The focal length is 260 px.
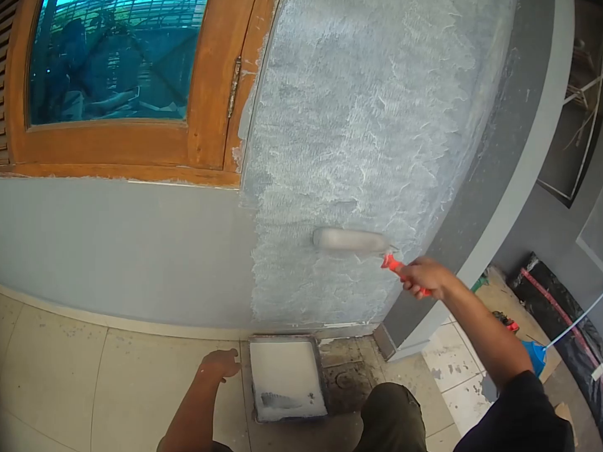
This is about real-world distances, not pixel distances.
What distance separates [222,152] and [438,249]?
0.750 meters

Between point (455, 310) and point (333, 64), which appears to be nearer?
point (455, 310)

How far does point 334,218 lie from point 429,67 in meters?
0.488

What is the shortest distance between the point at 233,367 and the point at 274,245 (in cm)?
35.5

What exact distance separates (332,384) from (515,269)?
7.149 feet

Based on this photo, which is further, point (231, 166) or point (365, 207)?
point (365, 207)

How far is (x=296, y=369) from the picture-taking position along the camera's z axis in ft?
2.835

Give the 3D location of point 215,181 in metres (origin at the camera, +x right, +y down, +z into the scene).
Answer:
(-0.207, -0.107, 0.584)

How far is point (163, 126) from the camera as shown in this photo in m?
0.470

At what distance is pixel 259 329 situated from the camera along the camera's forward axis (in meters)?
0.945

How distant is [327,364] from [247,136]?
899mm

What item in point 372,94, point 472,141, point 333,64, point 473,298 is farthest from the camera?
point 472,141

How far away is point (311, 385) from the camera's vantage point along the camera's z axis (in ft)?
2.711

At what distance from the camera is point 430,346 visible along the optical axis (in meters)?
1.117

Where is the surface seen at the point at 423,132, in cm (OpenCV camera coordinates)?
(32.4, -24.9, 59.4)

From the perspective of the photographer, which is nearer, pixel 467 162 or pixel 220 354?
pixel 220 354

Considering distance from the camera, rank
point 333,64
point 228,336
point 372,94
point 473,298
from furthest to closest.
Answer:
point 228,336 > point 372,94 > point 333,64 > point 473,298

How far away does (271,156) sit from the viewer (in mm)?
573

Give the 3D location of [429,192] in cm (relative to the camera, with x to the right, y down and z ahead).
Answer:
(39.6, -10.3, 71.7)

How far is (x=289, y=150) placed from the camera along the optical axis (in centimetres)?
57.1

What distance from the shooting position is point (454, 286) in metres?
0.382

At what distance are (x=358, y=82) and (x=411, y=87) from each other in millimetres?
144

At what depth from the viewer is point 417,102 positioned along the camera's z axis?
54.1 centimetres
